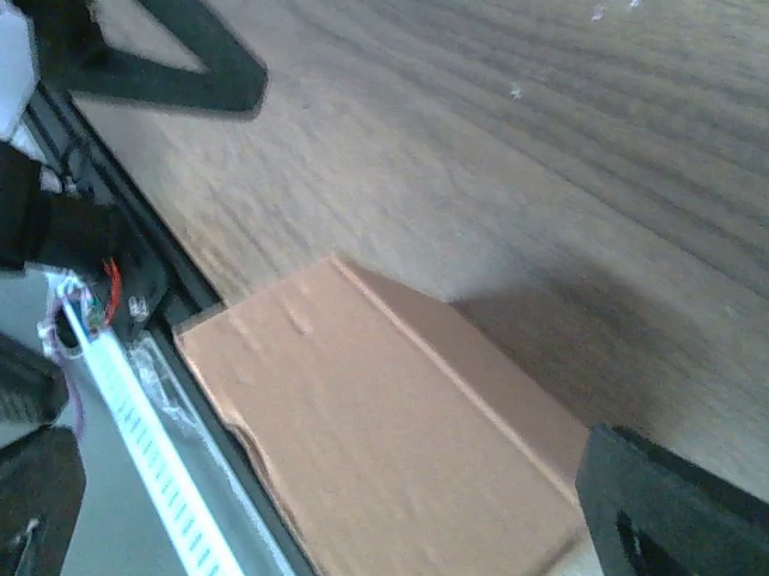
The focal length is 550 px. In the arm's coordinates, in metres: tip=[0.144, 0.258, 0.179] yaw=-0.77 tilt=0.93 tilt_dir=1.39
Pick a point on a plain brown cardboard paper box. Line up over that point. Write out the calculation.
Plain brown cardboard paper box: at (416, 462)
Where the gripper would land: (469, 447)
Offset right in the image ≈ -0.011 m
Offset up in the image ≈ -0.004 m
Image right, in the arm's axes = (cos(yaw), sin(yaw)) = (cos(-0.77), sin(-0.77)) = (0.718, -0.696)
Image up, in the arm's axes = (-sin(yaw), cos(yaw)) = (0.696, 0.718)
Move = offset right × image right + offset up × image up = -0.011 × (0.718, -0.696) + (-0.004) × (0.696, 0.718) = (-0.011, 0.005) m
Goal = tip + move = (0.144, 0.258) + (-0.011, 0.005) = (0.133, 0.263) m
Length of the move = √((-0.011)² + 0.005²) = 0.012 m
Lined up before the move (within 0.02 m)? 0.012 < 0.02, so yes
